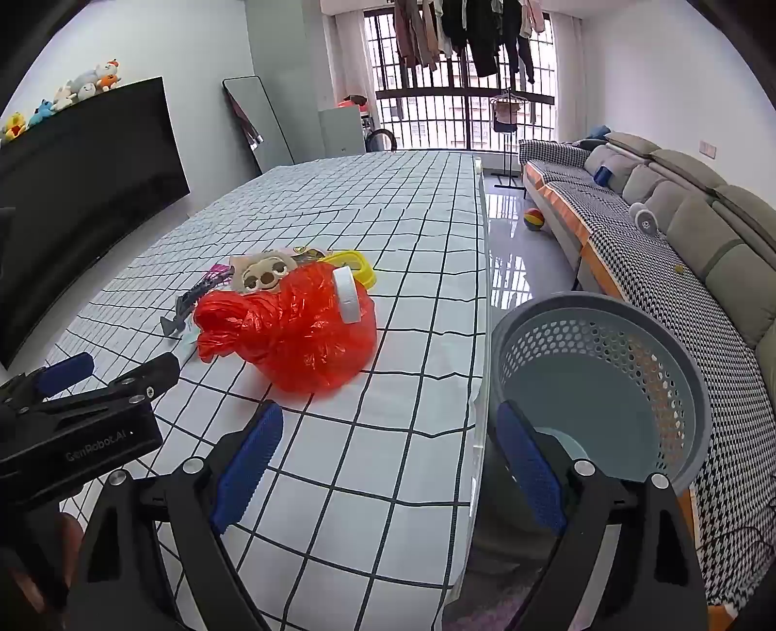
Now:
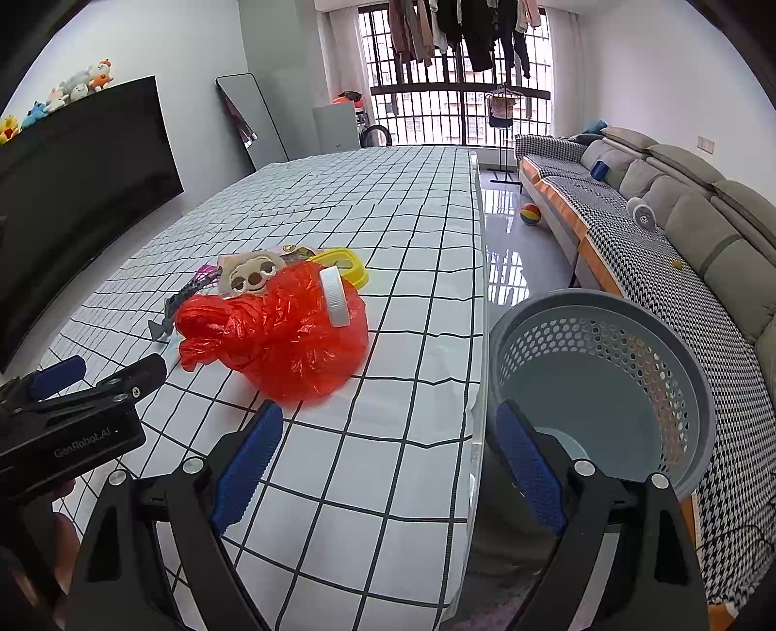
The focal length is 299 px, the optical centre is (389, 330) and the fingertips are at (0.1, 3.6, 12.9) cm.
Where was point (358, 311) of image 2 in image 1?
[367, 310]
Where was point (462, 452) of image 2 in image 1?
[466, 440]
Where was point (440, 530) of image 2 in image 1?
[445, 514]
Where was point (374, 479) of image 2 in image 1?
[382, 466]
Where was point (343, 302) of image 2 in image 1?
[355, 299]
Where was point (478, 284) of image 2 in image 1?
[482, 286]
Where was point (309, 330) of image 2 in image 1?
[322, 326]
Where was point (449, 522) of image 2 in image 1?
[454, 505]
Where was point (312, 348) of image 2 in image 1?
[324, 343]
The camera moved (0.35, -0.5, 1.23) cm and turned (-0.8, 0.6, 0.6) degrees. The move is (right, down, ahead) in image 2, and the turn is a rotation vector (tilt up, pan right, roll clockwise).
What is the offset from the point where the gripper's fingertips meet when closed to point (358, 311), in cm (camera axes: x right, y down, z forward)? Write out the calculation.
Match in image 1: (367, 310)
Lens distortion: small
With the camera's turn undone = (367, 310) rotated by (0.8, -0.6, -0.6) degrees = (364, 306)
Parallax in x = 364 - 358 = 6 px, too small to triangulate
Depth by eye: about 21.2 cm
Right of the camera = (x - centre x) * depth / focal length = (358 - 389) * 21.2 / 299 = -2.2 cm
Down from the camera = (y - centre y) * depth / focal length = (311 - 330) * 21.2 / 299 = -1.3 cm
Offset = (right, down, depth) - fingertips = (-2.2, -1.3, 21.2) - (0.1, 3.6, 12.9) = (-2.3, -4.9, 8.3) cm
If I closed now, would that point be between the fingertips? no
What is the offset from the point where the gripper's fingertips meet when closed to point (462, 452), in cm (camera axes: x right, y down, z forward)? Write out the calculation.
Match in image 1: (466, 440)
Lens distortion: small
With the camera's turn undone = (466, 440) rotated by (0.8, -0.6, -0.6) degrees = (463, 434)
Parallax in y = 434 - 452 = -18 px
Pixels from centre = 434 - 330 = 104 px
Depth = (focal length * move down - pixels from centre * move ahead) / parallax = (299 * (-0.5) - 104 * 1.23) / (-18) = (-149.5 - 127.92) / (-18) = -277.42 / (-18) = 15.4 cm
Right of the camera: about 4.1 cm
Down from the camera: about 6.8 cm
Offset = (right, down, depth) - fingertips = (4.1, 6.8, 15.4) - (0.1, 3.6, 12.9) = (4.0, 3.2, 2.5) cm
If I closed now, would that point be between the fingertips? no
